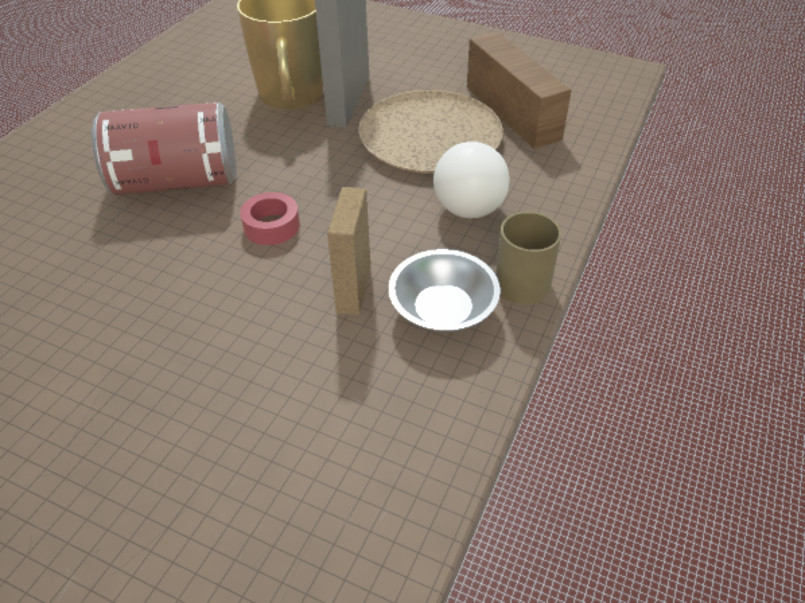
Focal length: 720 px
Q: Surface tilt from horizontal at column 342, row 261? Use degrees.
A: 90 degrees
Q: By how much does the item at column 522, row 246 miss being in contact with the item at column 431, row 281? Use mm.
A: 7 mm
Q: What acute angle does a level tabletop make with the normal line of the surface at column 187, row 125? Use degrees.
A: 63 degrees
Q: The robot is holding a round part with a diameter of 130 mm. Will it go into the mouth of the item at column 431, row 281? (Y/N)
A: N
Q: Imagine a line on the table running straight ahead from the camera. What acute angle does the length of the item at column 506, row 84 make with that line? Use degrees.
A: 26 degrees
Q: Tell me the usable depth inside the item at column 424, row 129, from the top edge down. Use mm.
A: 9 mm
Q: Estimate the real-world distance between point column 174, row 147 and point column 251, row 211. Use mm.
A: 85 mm
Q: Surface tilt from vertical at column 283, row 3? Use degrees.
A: 1 degree
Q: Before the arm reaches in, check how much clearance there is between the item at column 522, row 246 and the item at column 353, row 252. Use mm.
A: 104 mm
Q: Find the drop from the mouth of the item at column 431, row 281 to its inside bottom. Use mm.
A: 20 mm
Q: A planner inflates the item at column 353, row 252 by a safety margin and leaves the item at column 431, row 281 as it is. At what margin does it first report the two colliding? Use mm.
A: 22 mm
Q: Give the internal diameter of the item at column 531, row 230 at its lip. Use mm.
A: 42 mm
